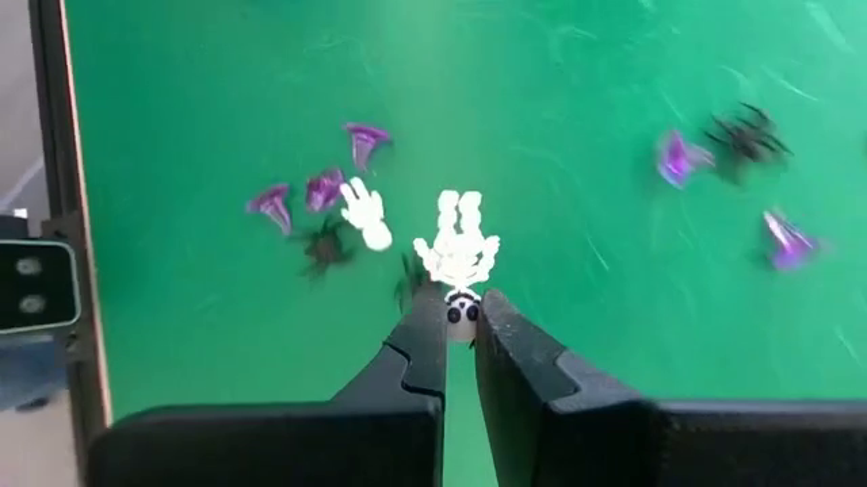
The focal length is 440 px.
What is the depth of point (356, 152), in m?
0.217
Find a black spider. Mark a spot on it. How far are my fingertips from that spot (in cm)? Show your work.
Where the fingertips would meet: at (473, 316), depth: about 10.9 cm
Black spider: at (323, 249), depth: about 21.5 cm
Forward = object depth - fingertip depth = 21.5 - 10.9 = 10.6 cm
Right of the fingertips: about -6.3 cm
Down from the fingertips: about -1.4 cm
Distance = sqrt(forward^2 + right^2 + down^2) = sqrt(10.6^2 + (-6.3)^2 + (-1.4)^2) = 12.4 cm
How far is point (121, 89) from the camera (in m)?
0.239
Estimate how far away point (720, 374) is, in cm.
18.8
